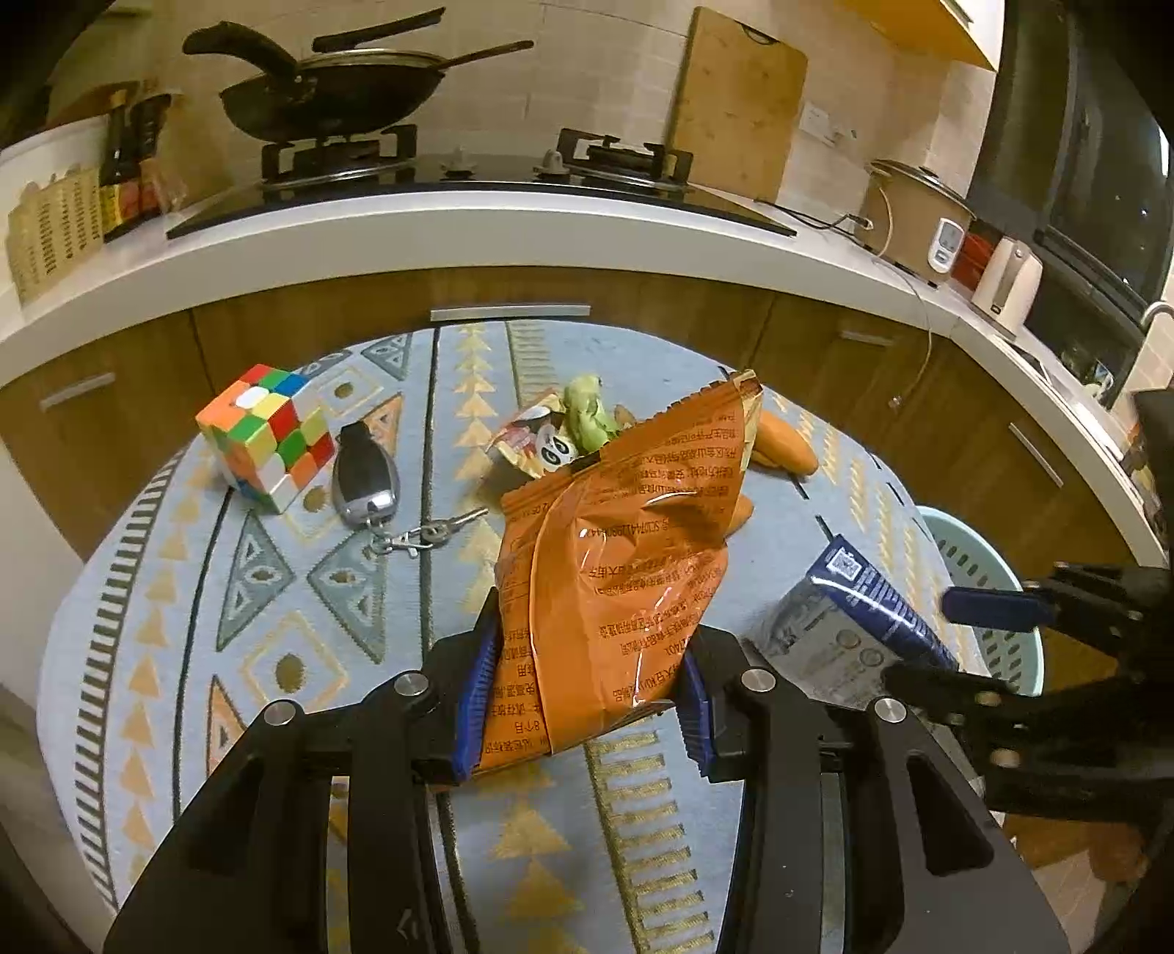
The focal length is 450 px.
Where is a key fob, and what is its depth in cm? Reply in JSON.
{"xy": [365, 488], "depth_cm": 21.3}
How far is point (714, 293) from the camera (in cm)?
42.6
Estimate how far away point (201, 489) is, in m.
0.207
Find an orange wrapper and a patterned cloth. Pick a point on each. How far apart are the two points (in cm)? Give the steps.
Orange wrapper: at (613, 555), depth ~ 9.4 cm
Patterned cloth: at (263, 614), depth ~ 16.9 cm
Offset in the image plane ~ 16.7 cm
Depth offset = 16.9 - 9.4 = 7.5 cm
Total distance = sqrt(offset in the image plane**2 + depth offset**2) = sqrt(16.7**2 + 7.5**2) = 18.3 cm
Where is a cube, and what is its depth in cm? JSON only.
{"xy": [266, 432], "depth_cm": 18.2}
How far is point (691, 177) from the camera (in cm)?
79.9
